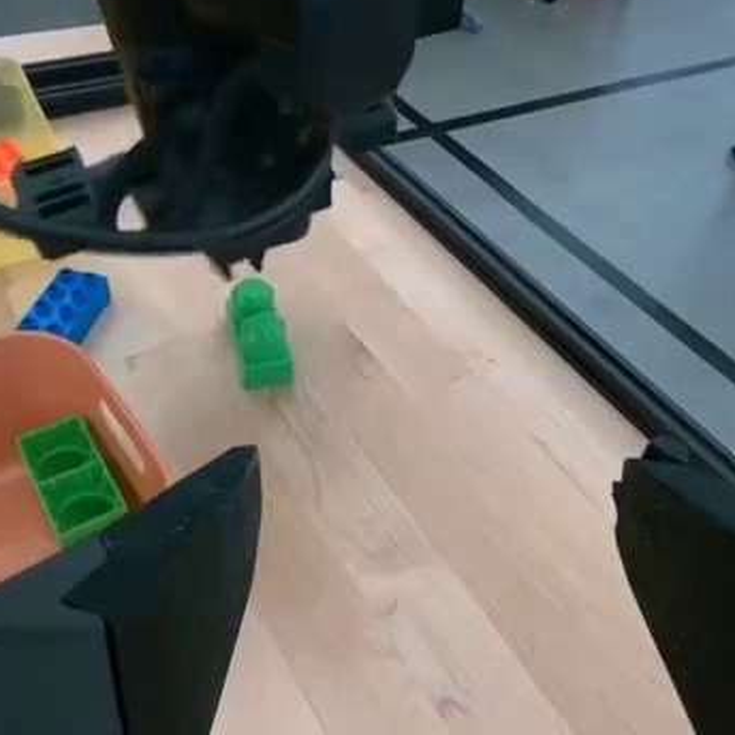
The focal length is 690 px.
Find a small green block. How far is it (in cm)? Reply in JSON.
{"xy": [75, 486], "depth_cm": 31.7}
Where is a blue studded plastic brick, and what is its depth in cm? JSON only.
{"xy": [75, 298], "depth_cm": 42.5}
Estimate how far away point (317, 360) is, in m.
0.44
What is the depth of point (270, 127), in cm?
28.1
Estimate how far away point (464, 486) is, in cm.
38.4
